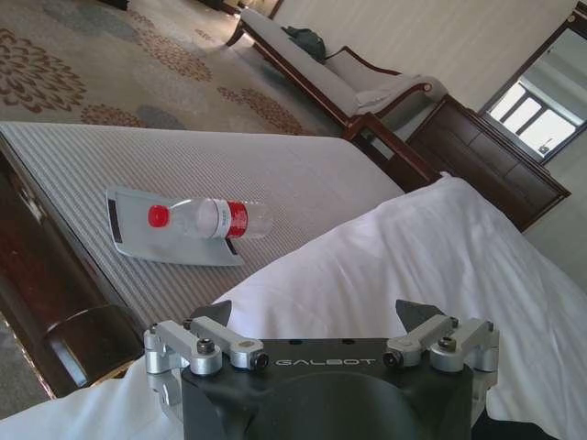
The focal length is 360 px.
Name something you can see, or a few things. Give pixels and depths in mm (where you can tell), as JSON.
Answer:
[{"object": "small grey tray", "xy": [138, 229], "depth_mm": 507}, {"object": "white duvet", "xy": [412, 258], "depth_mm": 571}, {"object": "water bottle", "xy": [215, 217]}]

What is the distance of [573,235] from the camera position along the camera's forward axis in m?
2.98

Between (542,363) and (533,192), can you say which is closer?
(542,363)

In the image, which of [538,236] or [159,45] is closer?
[159,45]

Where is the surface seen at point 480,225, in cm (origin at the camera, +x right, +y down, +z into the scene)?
(56.3, 0.0, 109.7)

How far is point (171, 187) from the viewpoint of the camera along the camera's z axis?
643 mm

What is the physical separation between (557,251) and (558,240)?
3.80 inches

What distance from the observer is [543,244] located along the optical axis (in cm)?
309.5

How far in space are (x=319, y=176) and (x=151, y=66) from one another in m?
1.57

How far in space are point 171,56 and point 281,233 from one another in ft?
7.06

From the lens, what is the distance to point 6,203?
0.937 feet

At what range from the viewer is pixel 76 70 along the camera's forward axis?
63.66 inches

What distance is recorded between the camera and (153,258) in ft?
1.58

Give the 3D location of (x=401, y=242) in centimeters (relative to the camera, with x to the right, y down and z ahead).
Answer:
(17.6, 2.9, 60.2)

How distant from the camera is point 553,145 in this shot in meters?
2.92

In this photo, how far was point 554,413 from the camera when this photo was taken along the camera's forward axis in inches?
18.85

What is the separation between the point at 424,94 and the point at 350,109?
58.8 cm

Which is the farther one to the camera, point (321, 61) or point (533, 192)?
point (321, 61)
